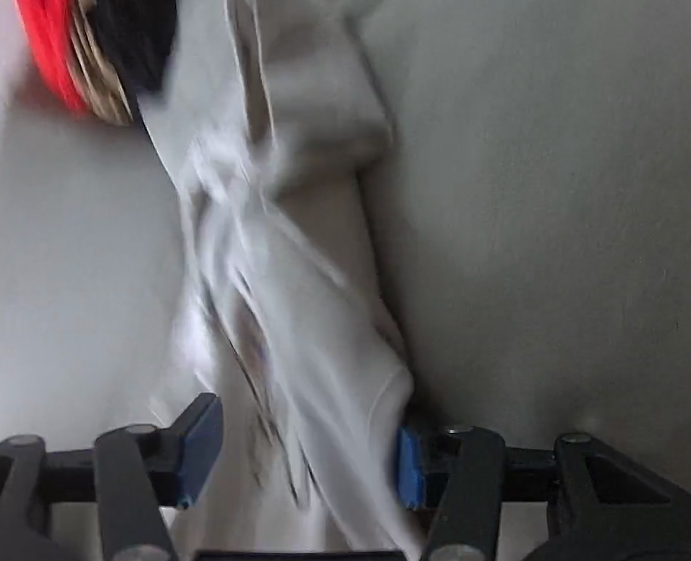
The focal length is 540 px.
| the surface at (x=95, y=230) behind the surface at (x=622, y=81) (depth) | 0.503 meters |
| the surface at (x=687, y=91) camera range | 0.093 meters |
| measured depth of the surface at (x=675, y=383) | 0.095 meters |
